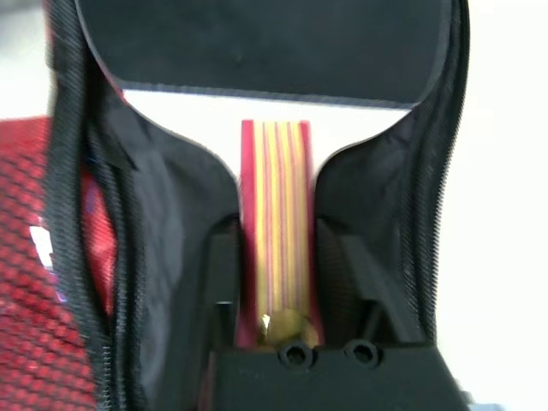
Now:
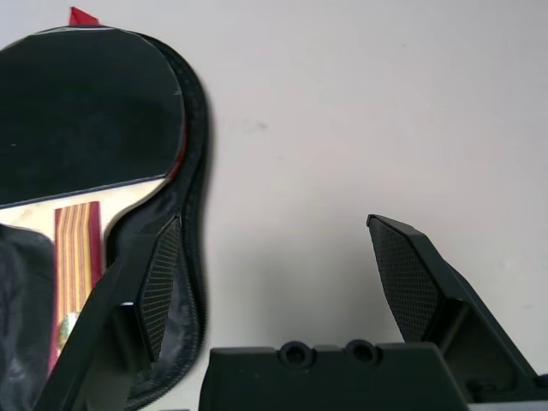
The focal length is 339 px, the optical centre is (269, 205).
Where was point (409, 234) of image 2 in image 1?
on the gripper
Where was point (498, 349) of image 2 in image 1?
on the gripper
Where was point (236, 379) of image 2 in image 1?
on the gripper
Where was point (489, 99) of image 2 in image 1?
out of view
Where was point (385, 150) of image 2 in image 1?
out of view
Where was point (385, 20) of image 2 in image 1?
out of view
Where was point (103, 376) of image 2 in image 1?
on the gripper
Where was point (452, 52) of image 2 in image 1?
out of view
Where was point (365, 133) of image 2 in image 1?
out of view
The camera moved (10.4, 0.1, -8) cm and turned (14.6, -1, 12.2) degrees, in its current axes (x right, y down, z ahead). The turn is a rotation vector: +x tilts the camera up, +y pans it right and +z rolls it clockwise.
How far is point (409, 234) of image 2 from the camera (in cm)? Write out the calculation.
Match in image 1: it moves with the camera, so can't triangulate
Depth by eye ≈ 10.7 cm
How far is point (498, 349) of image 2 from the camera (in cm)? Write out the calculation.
Match in image 1: it moves with the camera, so can't triangulate
Depth by eye ≈ 7.2 cm
